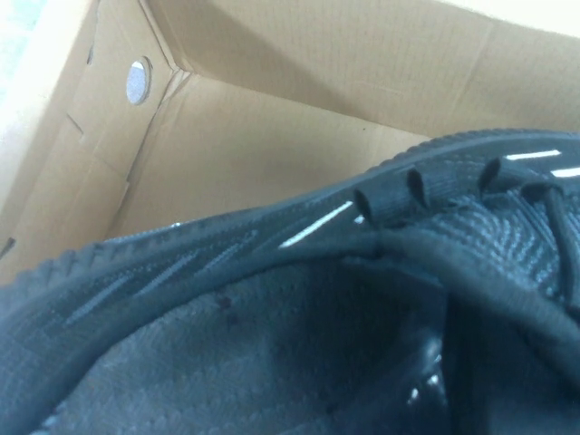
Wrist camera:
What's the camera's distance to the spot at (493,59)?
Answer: Approximately 25.3 cm.
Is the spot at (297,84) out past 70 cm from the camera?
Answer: No.
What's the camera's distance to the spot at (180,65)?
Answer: Approximately 36.5 cm.
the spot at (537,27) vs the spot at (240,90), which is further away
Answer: The spot at (240,90).
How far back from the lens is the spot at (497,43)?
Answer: Approximately 24.3 cm.
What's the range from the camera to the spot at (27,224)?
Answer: Approximately 26.8 cm.
